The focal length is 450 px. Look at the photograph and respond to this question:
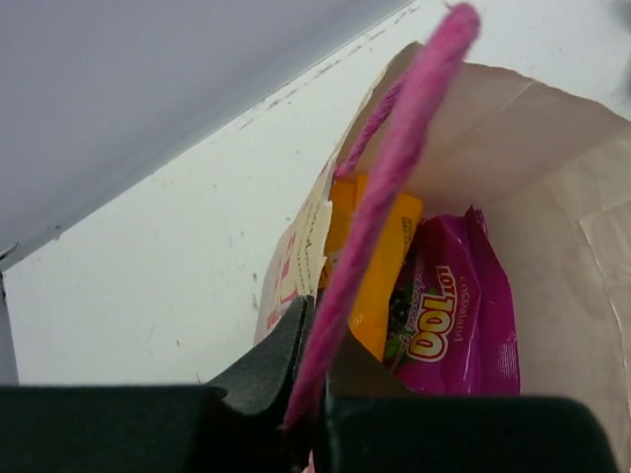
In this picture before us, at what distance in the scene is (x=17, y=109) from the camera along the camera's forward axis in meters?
0.496

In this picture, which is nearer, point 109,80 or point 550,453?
point 550,453

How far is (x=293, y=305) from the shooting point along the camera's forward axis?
137mm

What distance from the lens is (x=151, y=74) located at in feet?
1.728

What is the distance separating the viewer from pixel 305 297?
138 millimetres

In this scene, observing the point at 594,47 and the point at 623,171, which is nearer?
the point at 623,171

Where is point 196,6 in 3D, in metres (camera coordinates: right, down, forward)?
(-0.125, -0.242, 0.486)

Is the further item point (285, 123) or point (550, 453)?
point (285, 123)

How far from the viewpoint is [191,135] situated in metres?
0.590

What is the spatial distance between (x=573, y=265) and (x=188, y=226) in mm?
415

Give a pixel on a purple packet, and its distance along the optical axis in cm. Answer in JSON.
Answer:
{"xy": [453, 308], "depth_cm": 27.1}

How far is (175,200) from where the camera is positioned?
55.4 centimetres

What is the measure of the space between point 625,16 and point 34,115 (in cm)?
62.6

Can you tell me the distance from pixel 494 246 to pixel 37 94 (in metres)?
0.483

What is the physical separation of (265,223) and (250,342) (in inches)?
5.08

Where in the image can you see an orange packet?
(375, 261)

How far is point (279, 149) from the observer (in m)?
0.528

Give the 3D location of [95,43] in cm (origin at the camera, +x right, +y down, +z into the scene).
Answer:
(-22.4, -19.7, 47.5)

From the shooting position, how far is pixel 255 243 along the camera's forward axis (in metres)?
0.492
